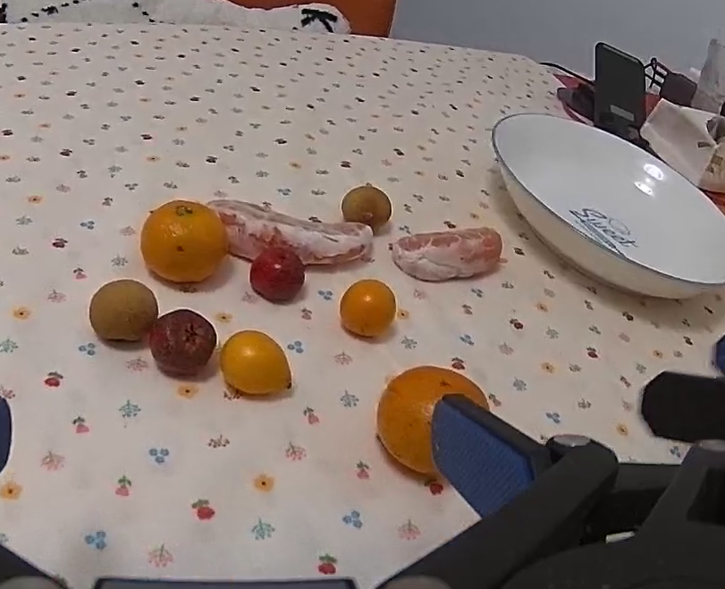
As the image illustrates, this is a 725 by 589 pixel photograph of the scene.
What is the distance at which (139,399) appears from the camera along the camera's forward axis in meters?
0.24

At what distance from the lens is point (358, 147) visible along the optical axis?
17.67 inches

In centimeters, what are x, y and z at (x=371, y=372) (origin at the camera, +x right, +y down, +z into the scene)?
(0.4, 3.4, 29.0)

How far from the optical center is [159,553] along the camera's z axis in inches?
7.73

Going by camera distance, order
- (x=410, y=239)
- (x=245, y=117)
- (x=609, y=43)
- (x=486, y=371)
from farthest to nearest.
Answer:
(x=609, y=43) > (x=245, y=117) > (x=410, y=239) > (x=486, y=371)

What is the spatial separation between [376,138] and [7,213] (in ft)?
0.86

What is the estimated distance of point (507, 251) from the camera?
399 millimetres

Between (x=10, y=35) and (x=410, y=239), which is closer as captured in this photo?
(x=410, y=239)

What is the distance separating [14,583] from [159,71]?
476mm

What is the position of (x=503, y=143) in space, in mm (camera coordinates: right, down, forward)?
(100, -101, 446)

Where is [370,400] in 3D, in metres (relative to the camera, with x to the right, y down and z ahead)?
(0.004, 0.044, 0.277)

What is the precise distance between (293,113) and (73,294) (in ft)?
0.82

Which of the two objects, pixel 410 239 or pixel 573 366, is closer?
pixel 573 366

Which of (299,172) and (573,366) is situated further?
(299,172)

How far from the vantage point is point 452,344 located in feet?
1.05

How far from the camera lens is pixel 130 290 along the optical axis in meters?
0.25

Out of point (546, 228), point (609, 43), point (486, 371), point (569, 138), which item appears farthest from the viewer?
point (609, 43)

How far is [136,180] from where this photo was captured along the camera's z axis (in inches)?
13.84

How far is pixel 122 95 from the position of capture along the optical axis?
0.43m

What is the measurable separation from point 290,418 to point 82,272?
0.12 metres

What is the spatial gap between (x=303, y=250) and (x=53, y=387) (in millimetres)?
137

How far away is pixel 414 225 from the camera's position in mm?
391

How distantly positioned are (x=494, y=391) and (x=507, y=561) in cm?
23.5
